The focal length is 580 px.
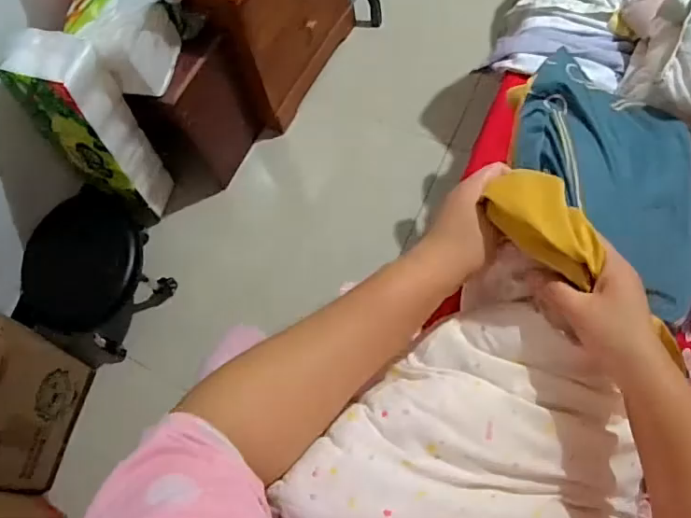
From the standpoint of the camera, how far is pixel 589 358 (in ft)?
1.29

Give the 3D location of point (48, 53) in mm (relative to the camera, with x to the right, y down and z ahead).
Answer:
(-555, -358, 900)

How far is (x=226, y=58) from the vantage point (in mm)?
1168

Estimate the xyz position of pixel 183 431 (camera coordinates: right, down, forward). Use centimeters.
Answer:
(-11.0, 11.6, 36.4)

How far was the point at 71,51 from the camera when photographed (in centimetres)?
90.0

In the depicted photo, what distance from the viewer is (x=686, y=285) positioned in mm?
562

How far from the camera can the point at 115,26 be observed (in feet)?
3.02

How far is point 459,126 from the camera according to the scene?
1.37 m

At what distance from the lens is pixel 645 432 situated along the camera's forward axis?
1.199 feet

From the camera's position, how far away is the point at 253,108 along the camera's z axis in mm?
1312

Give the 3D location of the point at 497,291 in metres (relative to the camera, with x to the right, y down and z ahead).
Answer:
(0.129, 0.028, 0.477)

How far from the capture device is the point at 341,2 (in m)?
1.42

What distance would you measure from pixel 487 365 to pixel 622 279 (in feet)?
0.41

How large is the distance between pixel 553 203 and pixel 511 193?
0.03 m

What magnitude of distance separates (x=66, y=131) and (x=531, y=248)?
996 millimetres

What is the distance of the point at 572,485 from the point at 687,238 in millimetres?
299
